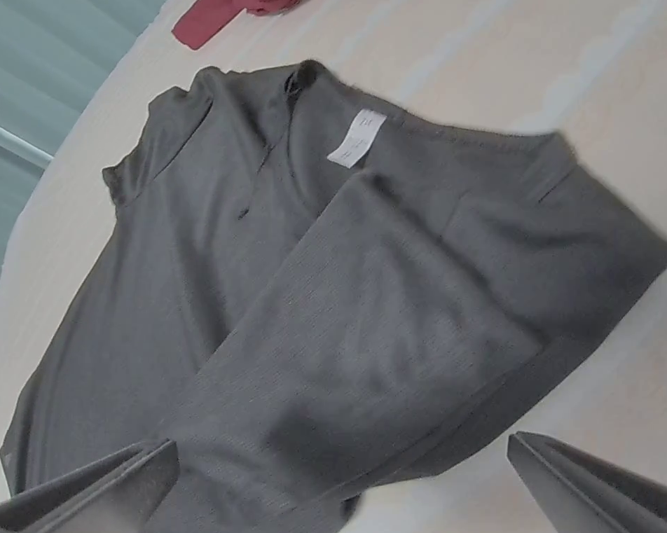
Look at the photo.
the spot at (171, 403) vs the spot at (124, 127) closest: The spot at (171, 403)
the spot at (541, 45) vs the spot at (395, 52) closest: The spot at (541, 45)
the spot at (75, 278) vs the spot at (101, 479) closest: The spot at (101, 479)
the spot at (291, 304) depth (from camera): 7 inches
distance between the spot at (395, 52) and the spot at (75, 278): 17 inches
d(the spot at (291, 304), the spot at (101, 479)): 4 inches
